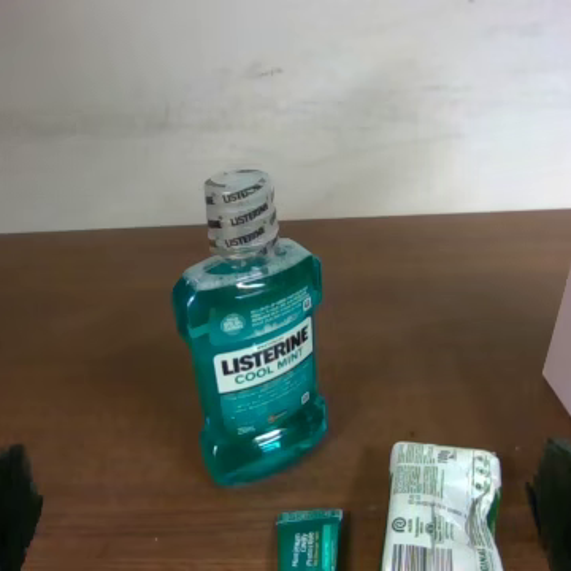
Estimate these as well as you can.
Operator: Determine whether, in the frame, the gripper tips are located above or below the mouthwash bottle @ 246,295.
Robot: below
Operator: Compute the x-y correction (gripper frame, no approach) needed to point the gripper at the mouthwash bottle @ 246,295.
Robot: left 19 mm, down 36 mm
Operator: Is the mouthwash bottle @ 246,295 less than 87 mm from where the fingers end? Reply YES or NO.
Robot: NO
